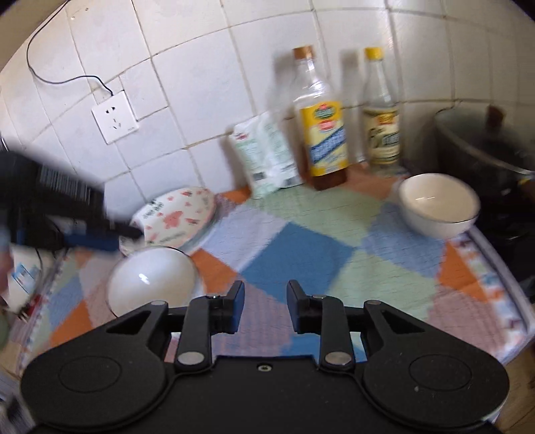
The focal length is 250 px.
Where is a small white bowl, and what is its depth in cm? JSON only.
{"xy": [439, 205], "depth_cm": 30.8}
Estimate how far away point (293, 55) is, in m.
0.363
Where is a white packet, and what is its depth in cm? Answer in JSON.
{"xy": [257, 139], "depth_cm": 43.8}
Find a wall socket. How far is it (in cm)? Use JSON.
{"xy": [114, 116], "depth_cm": 40.3}
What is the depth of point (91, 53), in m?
0.307
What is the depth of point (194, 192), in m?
0.493
